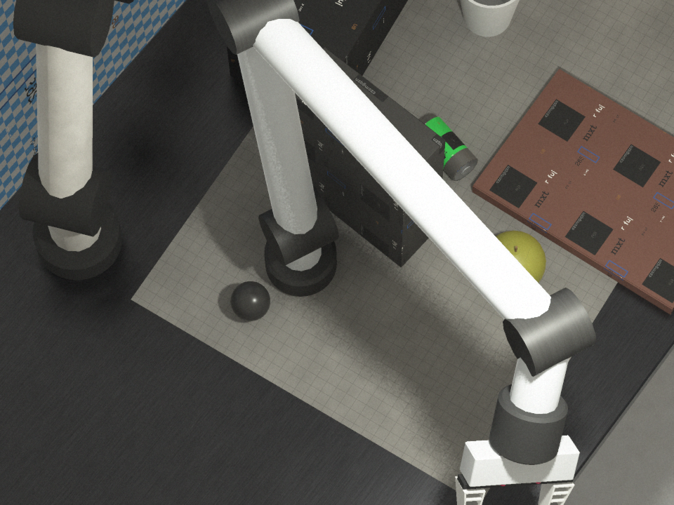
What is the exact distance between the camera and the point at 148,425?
221.6 centimetres

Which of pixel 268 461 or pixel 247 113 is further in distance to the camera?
pixel 247 113

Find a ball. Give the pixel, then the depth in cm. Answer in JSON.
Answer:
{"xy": [250, 301], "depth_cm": 222.4}

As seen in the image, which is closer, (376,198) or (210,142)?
(376,198)

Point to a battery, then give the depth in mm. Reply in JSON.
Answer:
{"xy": [454, 151], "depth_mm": 2291}

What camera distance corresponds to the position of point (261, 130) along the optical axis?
2.026m

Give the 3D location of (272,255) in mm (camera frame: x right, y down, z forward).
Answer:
(-65, 3, 2247)

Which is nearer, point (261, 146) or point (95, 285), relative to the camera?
point (261, 146)

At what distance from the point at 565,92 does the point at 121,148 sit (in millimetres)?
464

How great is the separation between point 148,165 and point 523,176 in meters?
0.386

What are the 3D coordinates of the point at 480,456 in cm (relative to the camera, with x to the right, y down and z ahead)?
(12.4, 17.7, 195.3)

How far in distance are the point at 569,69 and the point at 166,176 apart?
0.437 m

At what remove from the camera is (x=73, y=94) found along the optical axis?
6.745 ft

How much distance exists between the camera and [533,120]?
2324 millimetres

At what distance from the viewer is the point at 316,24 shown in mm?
2276

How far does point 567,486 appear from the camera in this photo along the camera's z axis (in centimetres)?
200.1

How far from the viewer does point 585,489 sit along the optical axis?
2.907 metres

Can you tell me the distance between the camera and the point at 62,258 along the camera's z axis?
224.8cm

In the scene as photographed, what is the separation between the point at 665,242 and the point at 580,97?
0.181 meters
